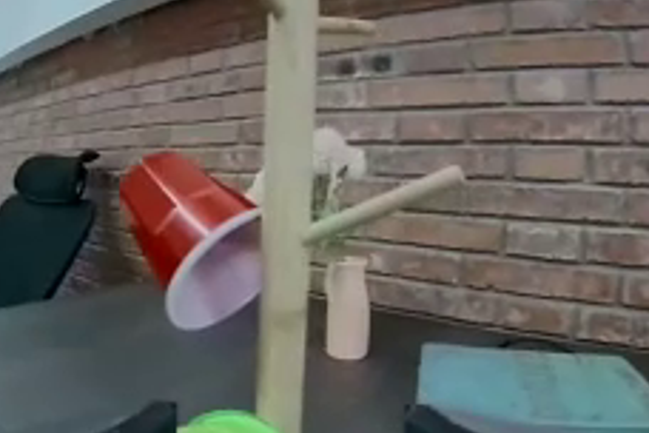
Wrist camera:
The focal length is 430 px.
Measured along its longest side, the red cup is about 93 millimetres.
